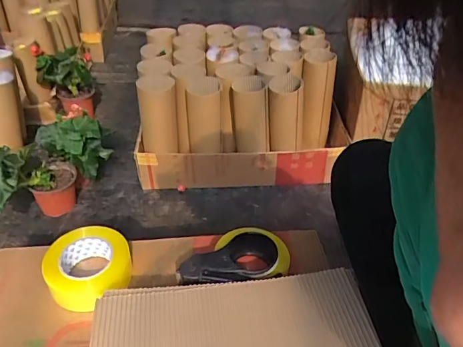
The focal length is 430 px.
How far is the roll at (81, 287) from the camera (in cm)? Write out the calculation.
Edges: (41, 268), (131, 268)
Physical size ≈ 14.5 cm
Size in the image = 131 − 41 = 90 px
Distance from the camera = focal length × physical size ÷ size in the image = 430 × 14.5 ÷ 90 = 69.3 cm
